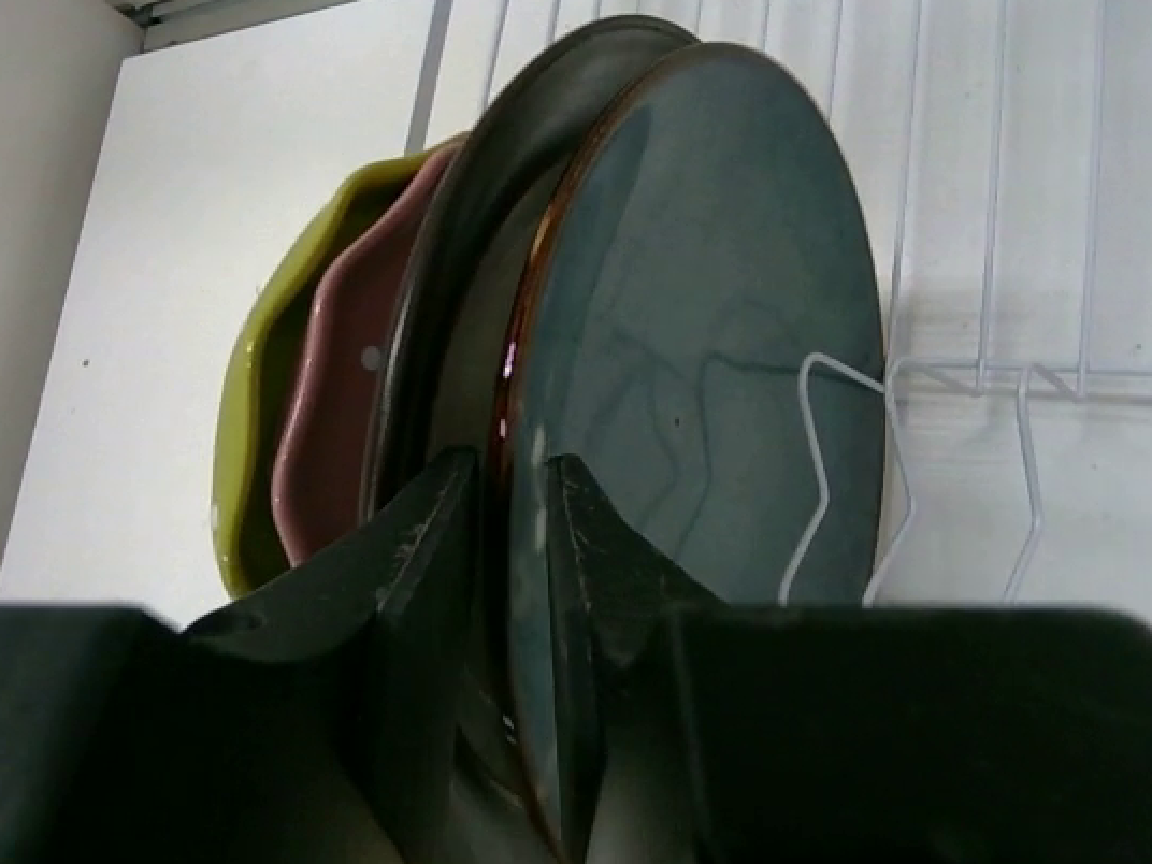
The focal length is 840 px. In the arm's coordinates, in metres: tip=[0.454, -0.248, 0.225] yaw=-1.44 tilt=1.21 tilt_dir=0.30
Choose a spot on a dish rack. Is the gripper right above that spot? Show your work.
Dish rack: pixel (1004, 20)
Where the gripper would land: (508, 467)
Error right in the image ≈ 0.118 m
Error up in the image ≈ 0.197 m
Image right, in the arm's axes = (cos(yaw), sin(yaw)) = (cos(-1.44), sin(-1.44)) = (0.130, -0.991)
Image up, in the arm's axes = (-sin(yaw), cos(yaw)) = (0.991, 0.130)
Move = error right × image right + error up × image up = 0.118 × (0.130, -0.991) + 0.197 × (0.991, 0.130) = (0.211, -0.091) m
Goal = tip + move = (0.454, -0.248) + (0.211, -0.091) = (0.665, -0.339) m
Distance to move = √(0.211² + (-0.091)²) = 0.230 m
Lined up (within 0.02 m)? 0.230 ≥ 0.02, so no
